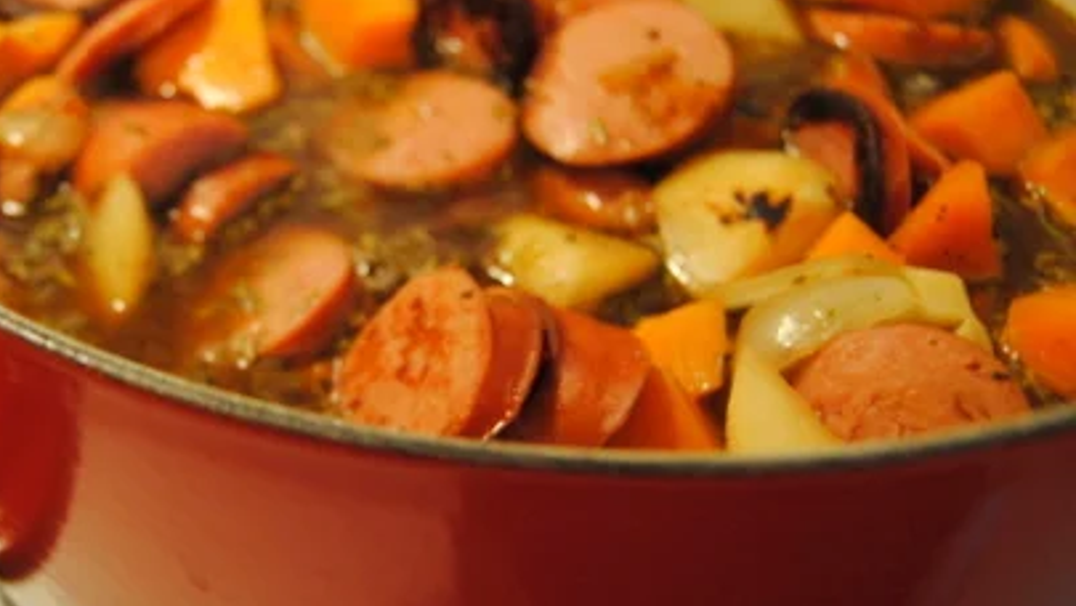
(1) the depth at the onion piece @ [824, 314]? Roughly is fine. Tell me briefly.
Solution: Around 15in.
(2) How much distance lies between the browned sausage slice @ [907, 384] and the onion piece @ [824, 314], point to point? Roughly is fine. Tell me briefly.
Solution: Roughly 1in in a straight line.
